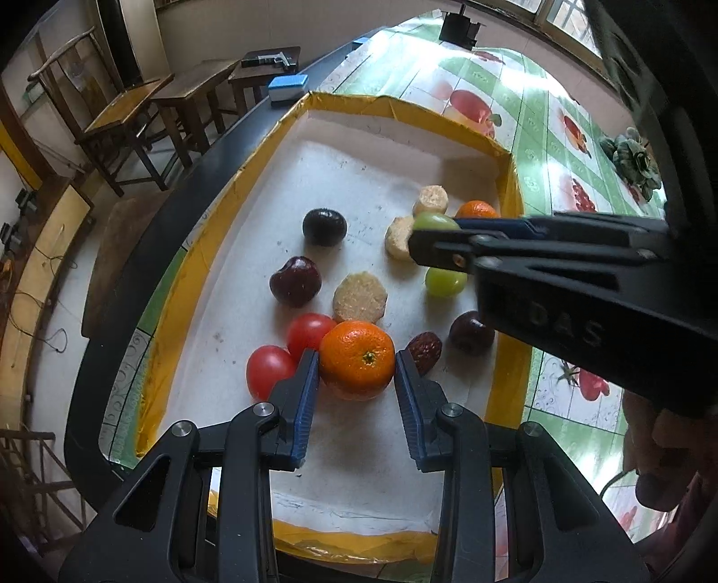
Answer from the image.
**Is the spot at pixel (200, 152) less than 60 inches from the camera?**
yes

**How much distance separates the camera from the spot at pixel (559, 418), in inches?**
That's 6.4 inches.

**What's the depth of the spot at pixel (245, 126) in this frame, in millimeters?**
Its depth is about 227 millimeters.

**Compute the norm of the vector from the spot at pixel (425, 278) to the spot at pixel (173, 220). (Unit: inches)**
It comes to 7.8 inches.

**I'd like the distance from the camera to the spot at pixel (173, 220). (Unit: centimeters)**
It's roughly 18.5 centimeters from the lens.

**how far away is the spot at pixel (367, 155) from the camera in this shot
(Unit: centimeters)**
That's 20.9 centimeters.

